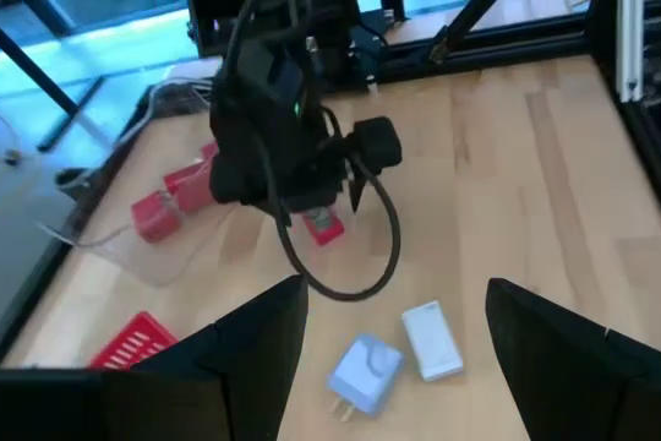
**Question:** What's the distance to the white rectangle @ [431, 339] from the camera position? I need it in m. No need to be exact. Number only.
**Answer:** 0.34

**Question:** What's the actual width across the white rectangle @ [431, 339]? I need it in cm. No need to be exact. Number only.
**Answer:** 4

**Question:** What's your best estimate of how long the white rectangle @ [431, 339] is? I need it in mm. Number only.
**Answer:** 65

